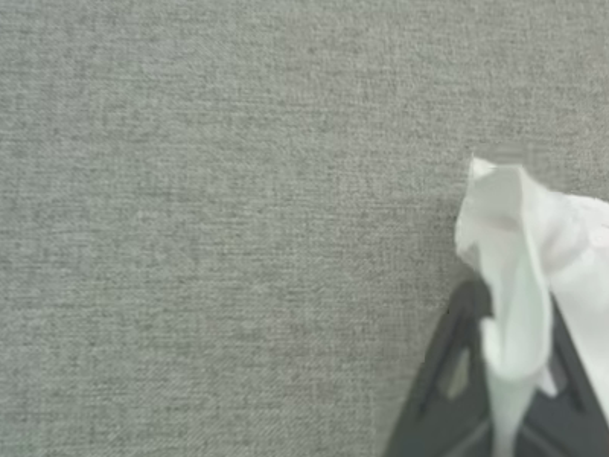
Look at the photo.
Operator: Roughly how far is the point at column 487, row 404 from the point at column 363, row 12 in the actual scene? (Unit: centimeters)
Robot: approx. 17.1 cm
Operator: Roughly how far is the point at column 420, row 288 from the point at column 232, row 108 in the actual scene? (Unit: centimeters)
Robot: approx. 7.2 cm
Operator: Roughly how far is the point at column 568, row 433 from the point at column 146, row 238 in the actual scene? (Unit: centimeters)
Robot: approx. 14.2 cm
Operator: Please report the distance between the lens and the point at column 568, row 433. (Unit: centimeters)
Robot: approx. 7.4 cm
Operator: quick check: the point at column 420, row 288 or the point at column 363, row 12 closer to cam?
Robot: the point at column 420, row 288
Operator: Would the point at column 149, row 51 be farther from the viewpoint than the point at column 487, row 404? Yes or no?
Robot: yes
Operator: I'm checking: the point at column 232, row 108 further than 27 cm from the camera? Yes or no?
Robot: no
